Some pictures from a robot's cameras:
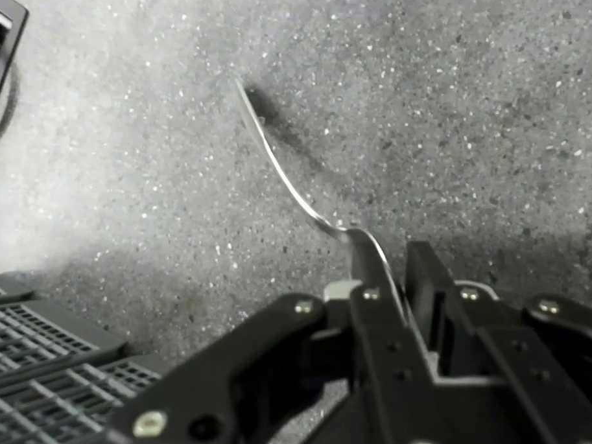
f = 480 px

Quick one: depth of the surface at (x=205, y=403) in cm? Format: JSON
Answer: {"estimate_cm": 8.8}
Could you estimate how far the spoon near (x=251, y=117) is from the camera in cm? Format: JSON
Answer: {"estimate_cm": 26.9}
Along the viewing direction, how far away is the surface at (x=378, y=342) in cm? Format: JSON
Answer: {"estimate_cm": 9.8}
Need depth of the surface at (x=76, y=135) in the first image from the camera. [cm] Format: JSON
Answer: {"estimate_cm": 33.7}
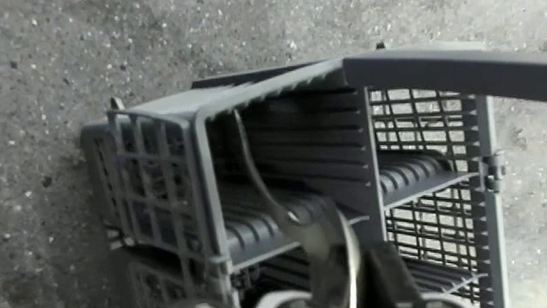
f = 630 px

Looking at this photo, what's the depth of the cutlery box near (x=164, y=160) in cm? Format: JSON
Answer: {"estimate_cm": 24.1}
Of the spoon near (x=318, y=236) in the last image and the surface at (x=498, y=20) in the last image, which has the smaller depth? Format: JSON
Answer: {"estimate": "spoon near (x=318, y=236) in the last image"}
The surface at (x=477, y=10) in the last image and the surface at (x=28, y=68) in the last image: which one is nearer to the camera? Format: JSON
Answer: {"estimate": "surface at (x=28, y=68) in the last image"}
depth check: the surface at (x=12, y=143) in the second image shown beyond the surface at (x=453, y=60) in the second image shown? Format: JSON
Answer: {"estimate": true}
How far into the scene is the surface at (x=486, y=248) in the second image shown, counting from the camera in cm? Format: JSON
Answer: {"estimate_cm": 30.3}
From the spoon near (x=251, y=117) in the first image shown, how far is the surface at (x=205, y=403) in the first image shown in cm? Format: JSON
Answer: {"estimate_cm": 20.3}
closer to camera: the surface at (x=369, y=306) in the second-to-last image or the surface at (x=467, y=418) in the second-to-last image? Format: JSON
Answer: {"estimate": "surface at (x=467, y=418) in the second-to-last image"}
